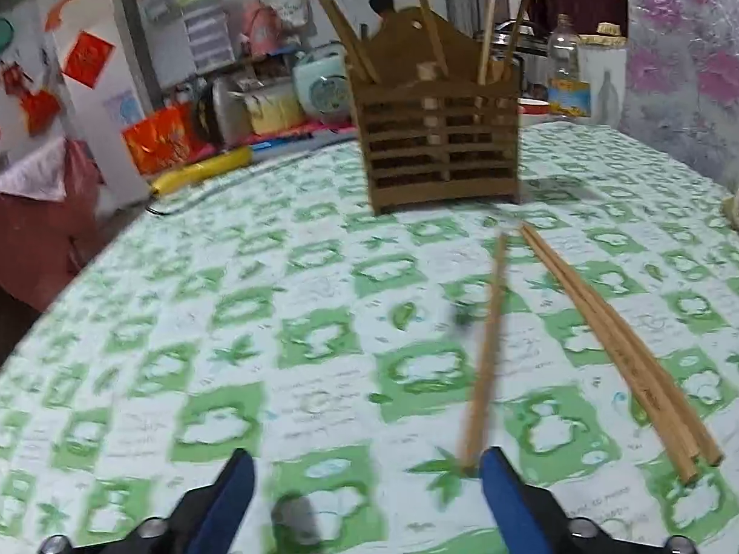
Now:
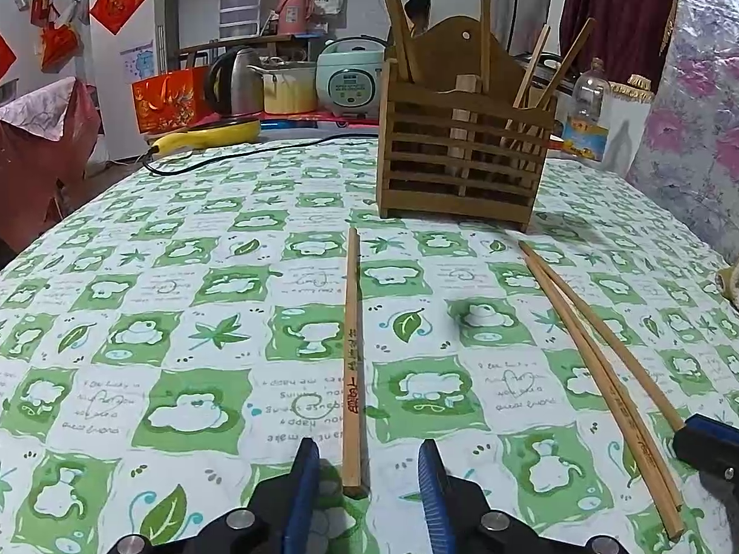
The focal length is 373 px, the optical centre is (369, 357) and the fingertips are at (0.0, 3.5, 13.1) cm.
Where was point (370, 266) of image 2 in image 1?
[367, 266]
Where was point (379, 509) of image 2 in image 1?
[385, 484]
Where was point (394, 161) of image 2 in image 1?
[376, 161]
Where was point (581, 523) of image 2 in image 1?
[585, 478]
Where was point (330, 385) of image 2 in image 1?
[336, 381]
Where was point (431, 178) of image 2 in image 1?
[414, 169]
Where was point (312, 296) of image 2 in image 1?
[315, 304]
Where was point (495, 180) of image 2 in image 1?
[477, 159]
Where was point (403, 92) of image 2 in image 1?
[368, 95]
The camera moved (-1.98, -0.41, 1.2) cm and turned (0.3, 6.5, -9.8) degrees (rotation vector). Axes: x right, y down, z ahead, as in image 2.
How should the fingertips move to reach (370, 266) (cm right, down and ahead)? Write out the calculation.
Match in image 1: (367, 266)
Lens distortion: small
Corrected for the turn = (367, 266) rotated by (-0.3, -6.5, 9.8) degrees = (340, 265)
Parallax in x = 340 - 370 = -30 px
Pixels from centre = 340 - 369 = -29 px
Depth = (focal length × move right - pixels from centre × move ahead) / parallax = (373 × (-1.98) - (-29) × 1.2) / (-30) = (-738.54 - (-34.8)) / (-30) = -703.74 / (-30) = 23.5 cm
Right of the camera ≈ 0.0 cm
Down from the camera ≈ -5.9 cm
Offset = (right, down, depth) - fingertips = (0.0, -5.9, 23.5) - (0.0, 3.5, 13.1) = (0.0, -9.4, 10.4) cm
Would closing now pinch that exact spot? no
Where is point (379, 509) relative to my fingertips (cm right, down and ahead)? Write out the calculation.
Match in image 1: (385, 484)
Lens distortion: small
Corrected for the turn = (385, 484) rotated by (-0.3, -6.5, 9.8) degrees = (321, 484)
Parallax in x = 321 - 379 = -58 px
Pixels from centre = 321 - 369 = -48 px
Depth = (focal length × move right - pixels from centre × move ahead) / parallax = (373 × (-1.98) - (-48) × 1.2) / (-58) = (-738.54 - (-57.6)) / (-58) = -680.94 / (-58) = 11.7 cm
Right of the camera ≈ 0.3 cm
Down from the camera ≈ 5.0 cm
Offset = (right, down, depth) - fingertips = (0.3, 5.0, 11.7) - (0.0, 3.5, 13.1) = (0.3, 1.5, -1.4) cm
Would closing now pinch that exact spot? maybe
